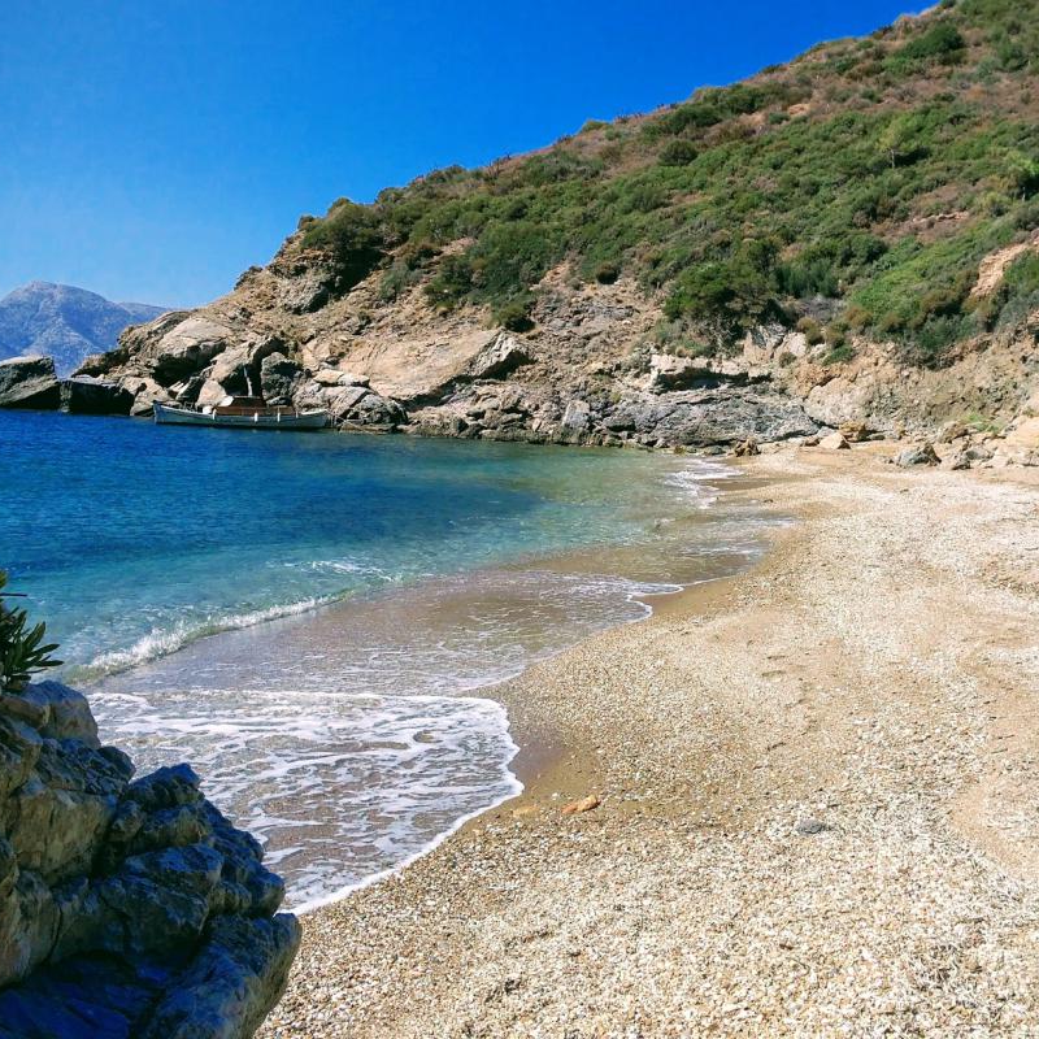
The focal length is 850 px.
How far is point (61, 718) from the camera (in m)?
3.816
